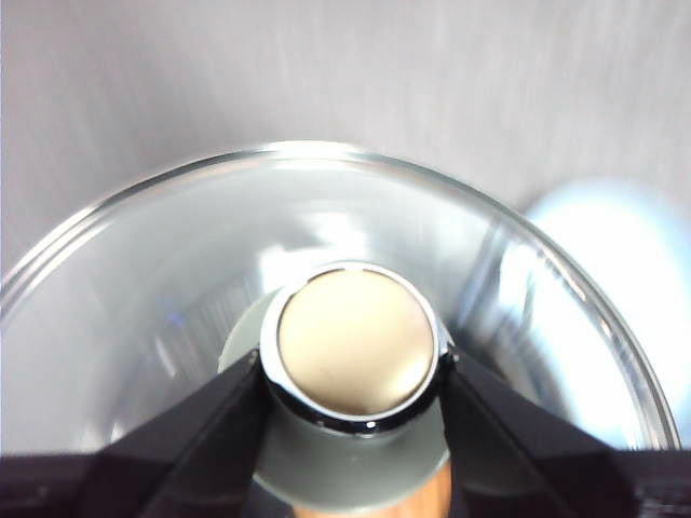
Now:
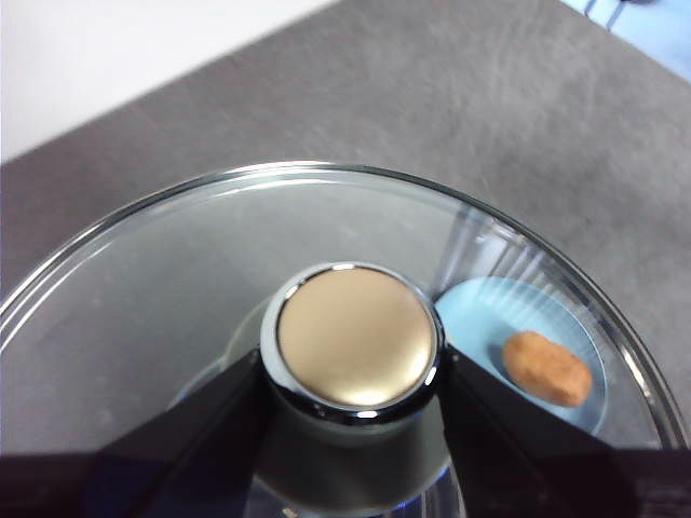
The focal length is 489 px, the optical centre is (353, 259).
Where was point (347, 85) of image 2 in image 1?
out of view
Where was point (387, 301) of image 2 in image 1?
moved
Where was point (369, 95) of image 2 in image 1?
out of view
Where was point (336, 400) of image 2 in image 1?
moved
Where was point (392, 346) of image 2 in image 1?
moved
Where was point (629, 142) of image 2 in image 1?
out of view
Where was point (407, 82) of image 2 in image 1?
out of view
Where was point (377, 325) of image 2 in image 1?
moved
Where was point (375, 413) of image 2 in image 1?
moved
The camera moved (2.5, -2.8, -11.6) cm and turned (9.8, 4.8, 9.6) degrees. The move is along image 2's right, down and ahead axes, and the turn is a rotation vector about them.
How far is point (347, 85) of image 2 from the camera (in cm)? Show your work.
Match in image 1: out of view, so can't triangulate
Estimated depth ~ 69.6 cm
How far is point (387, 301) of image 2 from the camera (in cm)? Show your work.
Match in image 1: it moved, so can't triangulate
Estimated depth ~ 11.0 cm
